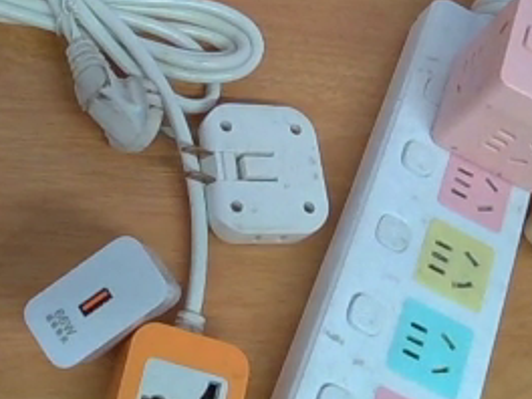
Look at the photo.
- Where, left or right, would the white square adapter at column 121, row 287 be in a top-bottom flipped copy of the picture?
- Left
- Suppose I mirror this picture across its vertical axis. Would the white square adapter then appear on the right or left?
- Right
